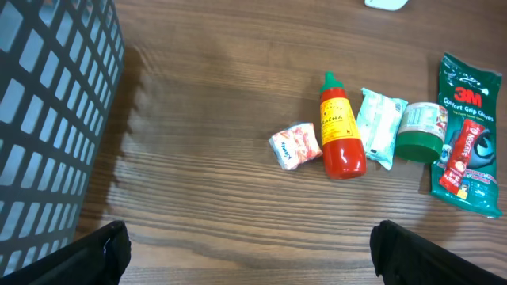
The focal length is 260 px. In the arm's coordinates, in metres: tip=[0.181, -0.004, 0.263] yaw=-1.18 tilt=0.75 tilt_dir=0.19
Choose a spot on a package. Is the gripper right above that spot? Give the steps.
Package: at (381, 112)
Going straight down, the gripper lands at: (217, 220)
Error right in the picture ≈ 0.263 m
Error up in the picture ≈ 0.175 m
Picture right, in the arm's axes = (cos(yaw), sin(yaw)) = (cos(-1.18), sin(-1.18)) = (0.381, -0.925)
Picture up, in the arm's axes = (-sin(yaw), cos(yaw)) = (0.925, 0.381)
Move = error right × picture right + error up × picture up = 0.263 × (0.381, -0.925) + 0.175 × (0.925, 0.381) = (0.262, -0.177) m
Target = tip + move = (0.181, -0.004) + (0.262, -0.177) = (0.443, -0.181) m
Length of the move = √(0.262² + (-0.177)²) = 0.316 m
Lined up (within 0.02 m)? 0.316 ≥ 0.02, so no
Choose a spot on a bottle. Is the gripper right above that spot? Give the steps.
Bottle: at (342, 145)
Going straight down, the gripper lands at: (217, 220)
Error right in the picture ≈ 0.172 m
Error up in the picture ≈ 0.104 m
Picture right, in the arm's axes = (cos(yaw), sin(yaw)) = (cos(-1.18), sin(-1.18)) = (0.381, -0.925)
Picture up, in the arm's axes = (-sin(yaw), cos(yaw)) = (0.925, 0.381)
Move = error right × picture right + error up × picture up = 0.172 × (0.381, -0.925) + 0.104 × (0.925, 0.381) = (0.162, -0.119) m
Target = tip + move = (0.181, -0.004) + (0.162, -0.119) = (0.343, -0.123) m
Length of the move = √(0.162² + (-0.119)²) = 0.201 m
Lined up (within 0.02 m)? 0.201 ≥ 0.02, so no
